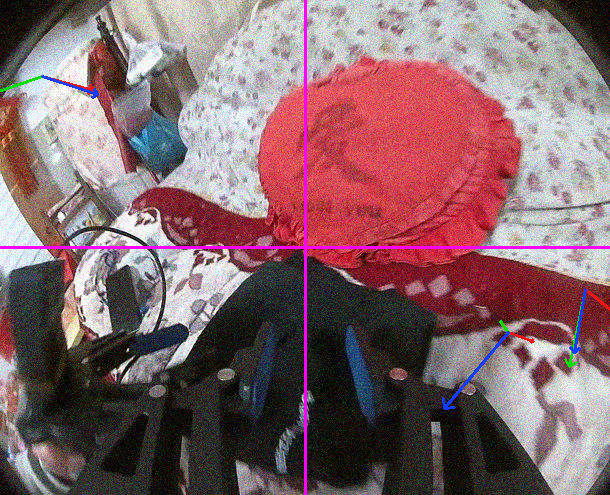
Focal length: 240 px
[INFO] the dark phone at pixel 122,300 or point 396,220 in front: Point 396,220
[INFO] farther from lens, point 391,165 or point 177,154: Point 177,154
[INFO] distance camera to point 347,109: 25.0 cm
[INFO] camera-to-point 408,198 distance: 23.9 cm
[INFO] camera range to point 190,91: 77.9 cm
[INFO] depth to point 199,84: 74.1 cm
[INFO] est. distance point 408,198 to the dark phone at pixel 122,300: 52.5 cm
